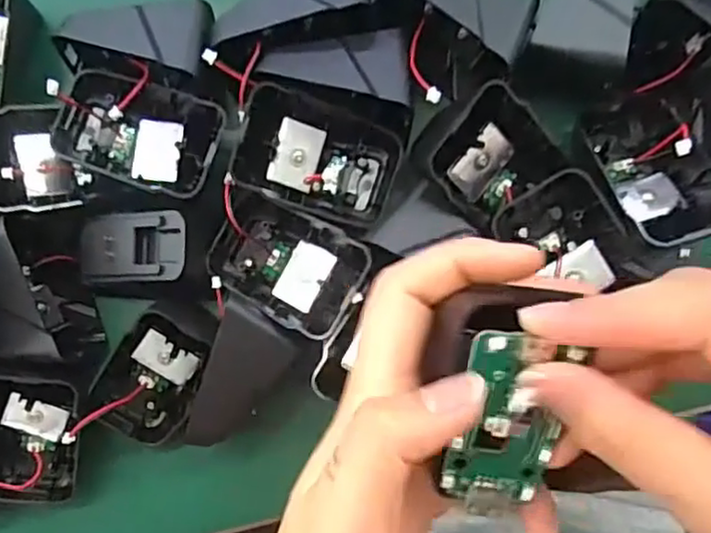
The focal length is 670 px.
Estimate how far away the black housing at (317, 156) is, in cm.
28.8
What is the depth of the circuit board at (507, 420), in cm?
19.8
